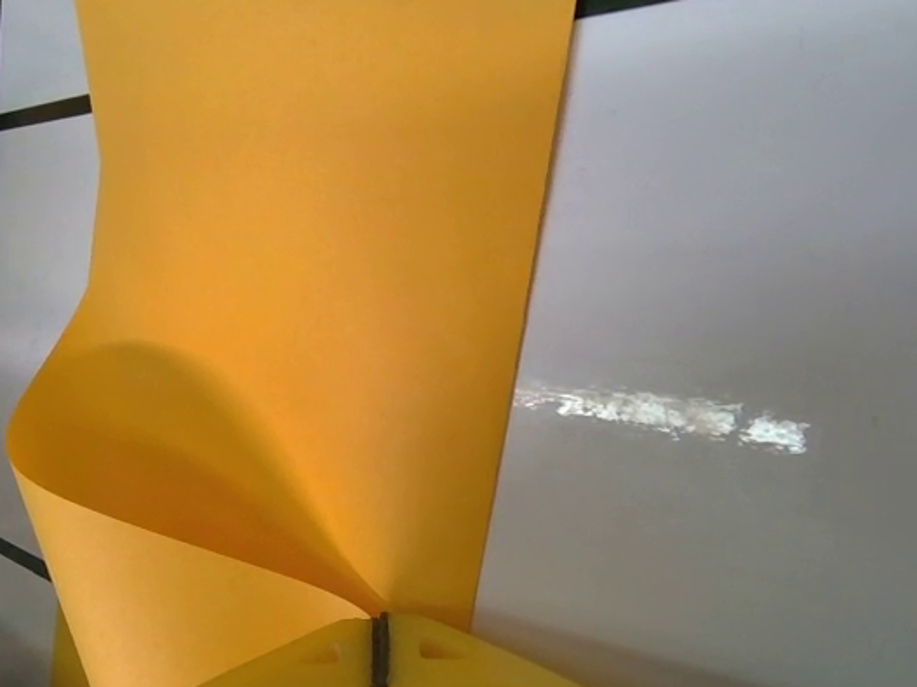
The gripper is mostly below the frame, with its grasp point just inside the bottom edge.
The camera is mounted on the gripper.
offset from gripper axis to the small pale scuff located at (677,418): right 0.032m / up 0.038m
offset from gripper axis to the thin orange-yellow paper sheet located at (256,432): left 0.019m / up 0.020m
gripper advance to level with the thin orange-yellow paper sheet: 0.026m
